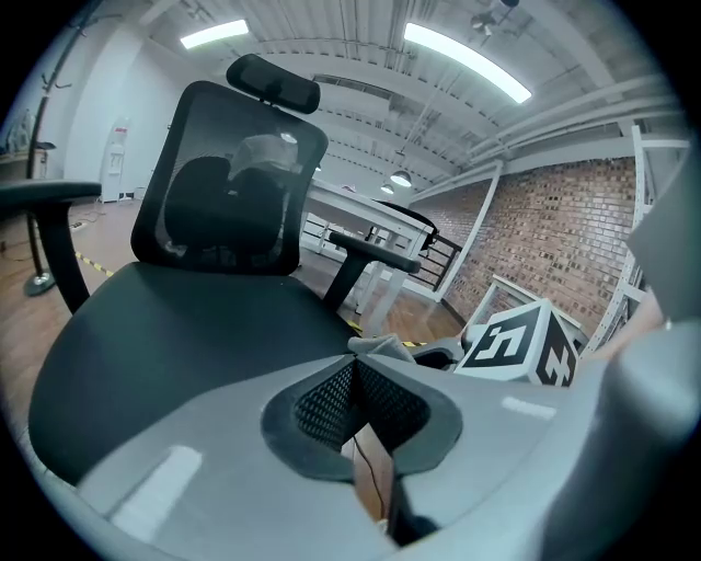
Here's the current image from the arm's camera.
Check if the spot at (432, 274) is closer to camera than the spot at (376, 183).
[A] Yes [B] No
A

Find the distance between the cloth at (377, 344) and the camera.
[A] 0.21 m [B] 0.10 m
A

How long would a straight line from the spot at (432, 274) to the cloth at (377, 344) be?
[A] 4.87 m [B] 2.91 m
B

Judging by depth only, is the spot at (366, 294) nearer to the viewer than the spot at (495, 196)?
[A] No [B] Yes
B

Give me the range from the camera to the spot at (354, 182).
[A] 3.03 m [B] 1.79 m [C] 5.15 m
C

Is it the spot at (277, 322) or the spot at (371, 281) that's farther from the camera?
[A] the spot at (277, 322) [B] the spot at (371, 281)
B

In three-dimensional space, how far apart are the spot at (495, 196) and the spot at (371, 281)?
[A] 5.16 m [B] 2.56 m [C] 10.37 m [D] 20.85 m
B

